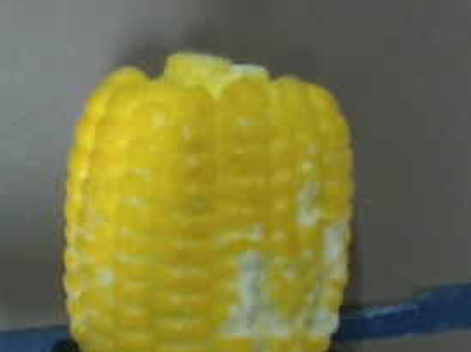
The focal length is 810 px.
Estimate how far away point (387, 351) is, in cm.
18.3
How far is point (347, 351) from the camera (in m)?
0.183
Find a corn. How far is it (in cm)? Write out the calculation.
Position in the image: (209, 192)
Opposite edges: (66, 281), (344, 287)
Span in pixels = sqrt((344 - 66)^2 + (287 - 281)^2) = 278 px
True span ≈ 4.8 cm
Depth = focal length * true span / span in pixels = 810 * 4.8 / 278 = 14.0 cm
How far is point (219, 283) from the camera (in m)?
0.131
